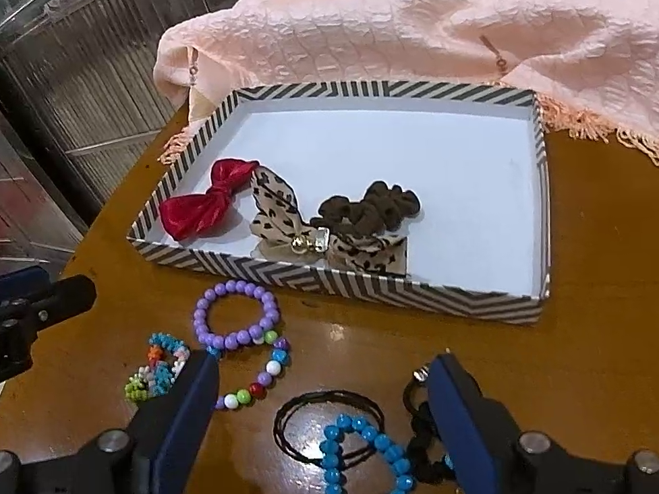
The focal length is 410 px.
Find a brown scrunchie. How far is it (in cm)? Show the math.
Position in the image: (384, 207)
Endpoints: (325, 227), (416, 195)
Size in pixels = √((416 − 325)² + (227 − 195)²) = 96 px
Physical size ≈ 7.5 cm
Depth = focal length × physical size ÷ size in pixels = 410 × 7.5 ÷ 96 = 32.0 cm
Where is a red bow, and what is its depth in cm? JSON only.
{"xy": [193, 213], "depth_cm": 34.7}
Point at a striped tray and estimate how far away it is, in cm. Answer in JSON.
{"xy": [467, 145], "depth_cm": 35.3}
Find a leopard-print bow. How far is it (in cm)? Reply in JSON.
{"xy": [287, 237], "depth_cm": 31.0}
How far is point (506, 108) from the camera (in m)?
0.354
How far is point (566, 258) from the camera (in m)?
0.263
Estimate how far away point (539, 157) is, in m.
0.293
